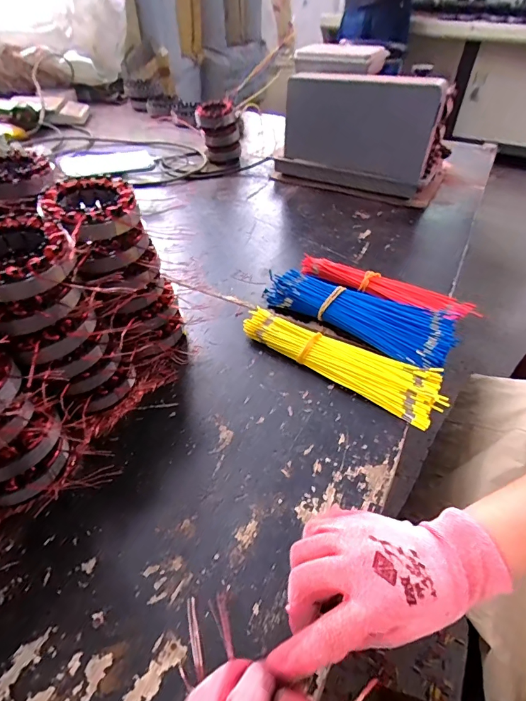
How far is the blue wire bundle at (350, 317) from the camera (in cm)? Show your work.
Opposite edges: (263, 291), (454, 346)
Actual span ≈ 26.6 cm
Apparent span = sqrt((454 - 263)^2 + (346 - 291)^2) = 199 px
Focal length ≈ 400 px
Distance = focal length * actual span / apparent span = 400 * 26.6 / 199 = 53.5 cm
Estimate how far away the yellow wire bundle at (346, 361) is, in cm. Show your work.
Opposite edges: (256, 307), (445, 408)
Actual span ≈ 25.8 cm
Apparent span = sqrt((445 - 256)^2 + (408 - 307)^2) = 214 px
Distance = focal length * actual span / apparent span = 400 * 25.8 / 214 = 48.2 cm
